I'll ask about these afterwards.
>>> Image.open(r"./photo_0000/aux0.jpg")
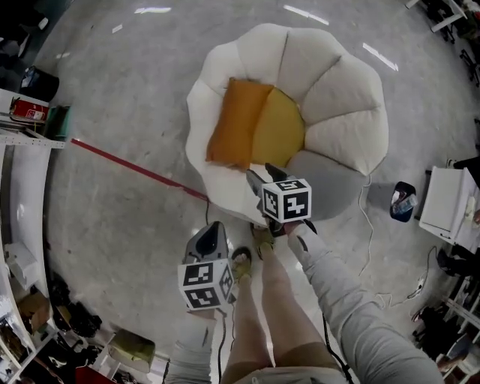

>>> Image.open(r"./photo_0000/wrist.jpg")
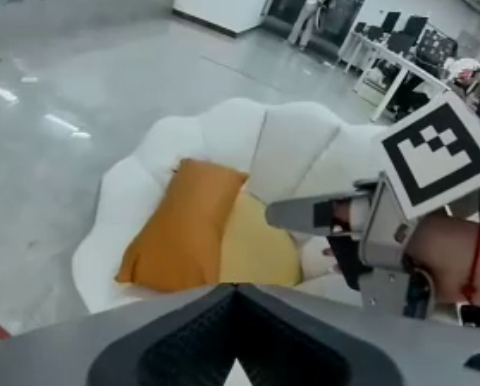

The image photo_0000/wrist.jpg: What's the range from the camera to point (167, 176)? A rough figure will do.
0.7m
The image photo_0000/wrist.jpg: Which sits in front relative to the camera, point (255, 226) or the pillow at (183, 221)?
the pillow at (183, 221)
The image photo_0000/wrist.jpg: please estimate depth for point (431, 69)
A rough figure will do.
2.1m
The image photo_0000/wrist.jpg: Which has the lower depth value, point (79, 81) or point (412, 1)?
point (79, 81)
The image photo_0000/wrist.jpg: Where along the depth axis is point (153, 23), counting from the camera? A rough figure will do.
2.5m
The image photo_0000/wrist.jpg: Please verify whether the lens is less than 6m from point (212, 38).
yes
